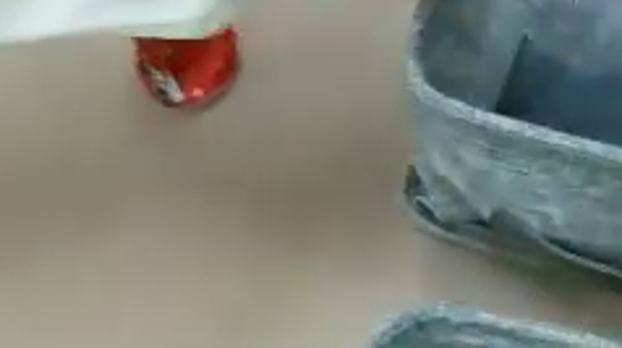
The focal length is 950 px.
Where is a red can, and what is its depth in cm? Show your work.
Location: (189, 66)
Endpoints: (140, 78), (238, 66)
Span in the image = √((238 - 140)² + (78 - 66)²) = 99 px
Real span ≈ 5.5 cm
Depth = focal length × real span / span in the image = 950 × 5.5 / 99 = 52.8 cm
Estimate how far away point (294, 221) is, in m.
0.477
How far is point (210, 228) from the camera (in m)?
0.486
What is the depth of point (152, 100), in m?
0.533
